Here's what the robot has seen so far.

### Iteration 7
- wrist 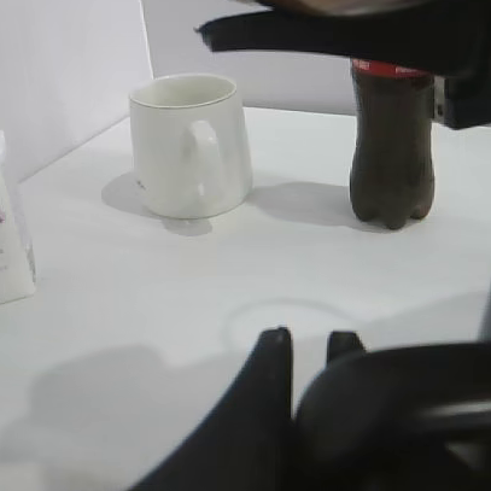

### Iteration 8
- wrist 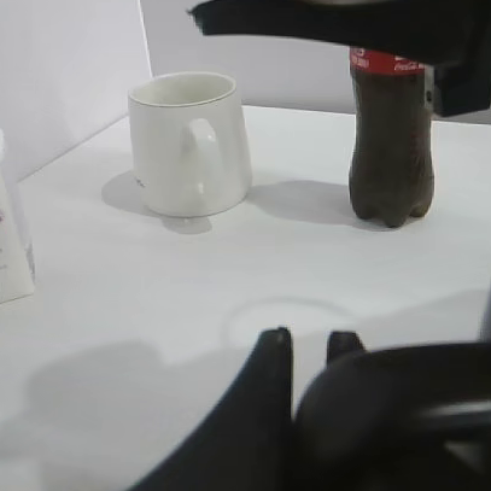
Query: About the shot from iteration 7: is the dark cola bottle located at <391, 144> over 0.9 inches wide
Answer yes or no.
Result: yes
